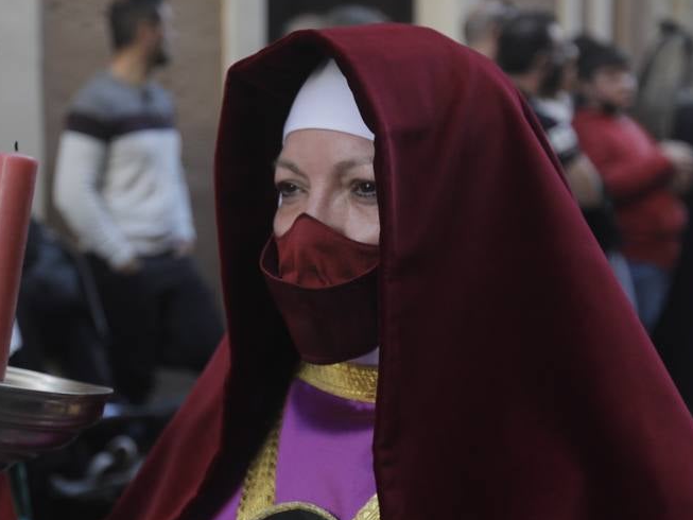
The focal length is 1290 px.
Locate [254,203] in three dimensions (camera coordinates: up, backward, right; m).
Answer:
(0.08, -1.79, -0.13)

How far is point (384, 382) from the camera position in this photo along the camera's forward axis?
1357mm

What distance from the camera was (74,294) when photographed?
13.5ft

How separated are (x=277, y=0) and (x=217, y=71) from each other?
1.18m

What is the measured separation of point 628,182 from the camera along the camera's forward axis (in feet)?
18.2

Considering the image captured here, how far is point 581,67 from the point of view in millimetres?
5621

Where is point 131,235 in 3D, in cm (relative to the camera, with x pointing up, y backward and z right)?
(10, -512, -86)

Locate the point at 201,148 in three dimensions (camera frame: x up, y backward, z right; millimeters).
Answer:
(594, -6792, -771)

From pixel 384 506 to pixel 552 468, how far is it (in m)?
0.18

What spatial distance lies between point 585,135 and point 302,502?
4226mm

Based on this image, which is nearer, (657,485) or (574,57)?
(657,485)

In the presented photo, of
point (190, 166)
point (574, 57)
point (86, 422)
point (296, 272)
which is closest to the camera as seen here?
point (86, 422)

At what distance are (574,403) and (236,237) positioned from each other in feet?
1.91

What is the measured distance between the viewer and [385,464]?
1359 millimetres

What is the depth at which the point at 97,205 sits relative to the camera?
4969 millimetres

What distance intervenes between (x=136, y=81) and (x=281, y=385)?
353 centimetres

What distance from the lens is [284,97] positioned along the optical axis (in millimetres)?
1744

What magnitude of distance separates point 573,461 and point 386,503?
0.67 ft

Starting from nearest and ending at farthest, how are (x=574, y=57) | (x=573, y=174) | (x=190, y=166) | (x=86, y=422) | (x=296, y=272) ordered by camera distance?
(x=86, y=422), (x=296, y=272), (x=573, y=174), (x=574, y=57), (x=190, y=166)

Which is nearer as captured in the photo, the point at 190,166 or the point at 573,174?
the point at 573,174

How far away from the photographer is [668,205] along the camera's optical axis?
5.77m

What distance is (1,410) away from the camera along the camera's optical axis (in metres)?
1.22

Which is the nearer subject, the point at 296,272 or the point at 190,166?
the point at 296,272
